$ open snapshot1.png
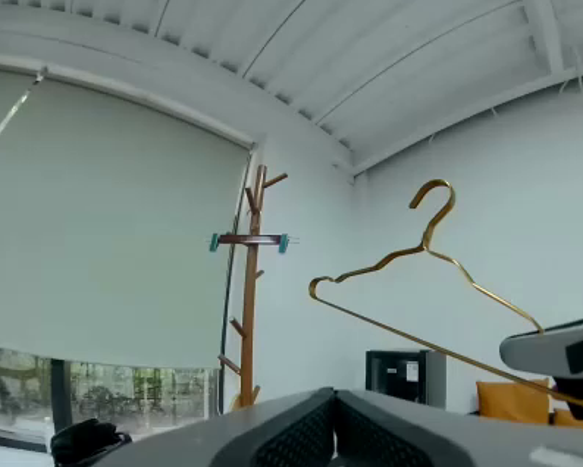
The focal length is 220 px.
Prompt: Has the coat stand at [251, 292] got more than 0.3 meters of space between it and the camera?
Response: Yep.

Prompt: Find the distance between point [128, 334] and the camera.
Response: 0.96 meters.

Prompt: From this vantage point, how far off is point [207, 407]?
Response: 1.15 meters.

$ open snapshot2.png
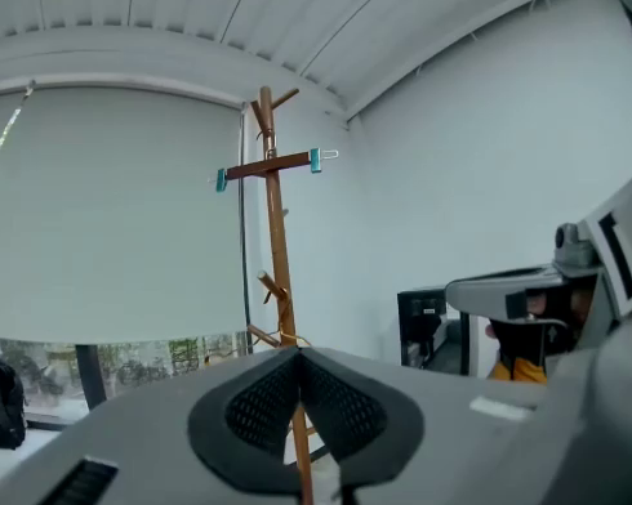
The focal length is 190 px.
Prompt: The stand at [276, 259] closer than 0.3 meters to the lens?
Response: Nope.

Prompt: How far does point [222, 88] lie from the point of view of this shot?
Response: 1.10 meters.

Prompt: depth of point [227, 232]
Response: 1.06 meters.

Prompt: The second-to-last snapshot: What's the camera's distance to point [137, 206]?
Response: 1.21 meters.

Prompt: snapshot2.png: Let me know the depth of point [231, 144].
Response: 1.18 meters.

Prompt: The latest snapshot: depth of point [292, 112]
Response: 1.35 meters.

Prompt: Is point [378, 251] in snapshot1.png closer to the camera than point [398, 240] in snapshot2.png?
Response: Nope.

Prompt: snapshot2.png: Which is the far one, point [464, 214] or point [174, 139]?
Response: Point [464, 214].

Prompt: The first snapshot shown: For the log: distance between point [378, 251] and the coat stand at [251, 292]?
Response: 1.39 meters.

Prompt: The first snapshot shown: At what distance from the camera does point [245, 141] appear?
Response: 1.79 meters.

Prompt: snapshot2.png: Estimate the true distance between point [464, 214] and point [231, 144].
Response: 1.64 meters.

